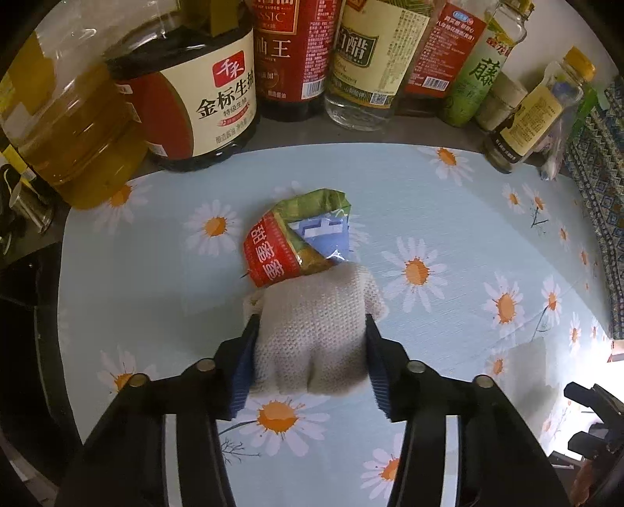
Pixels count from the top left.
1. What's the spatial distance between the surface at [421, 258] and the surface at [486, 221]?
9.5 cm
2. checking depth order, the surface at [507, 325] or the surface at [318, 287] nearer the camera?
the surface at [318, 287]
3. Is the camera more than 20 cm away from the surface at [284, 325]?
no
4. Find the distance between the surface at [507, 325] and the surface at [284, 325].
19.5 cm
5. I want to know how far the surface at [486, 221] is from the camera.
18.3 cm
